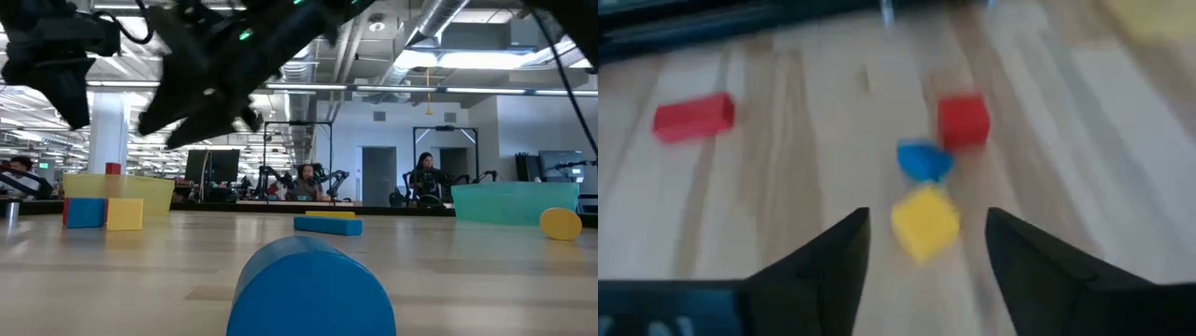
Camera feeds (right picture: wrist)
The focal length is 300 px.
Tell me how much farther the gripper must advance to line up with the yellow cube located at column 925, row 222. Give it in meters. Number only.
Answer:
0.052
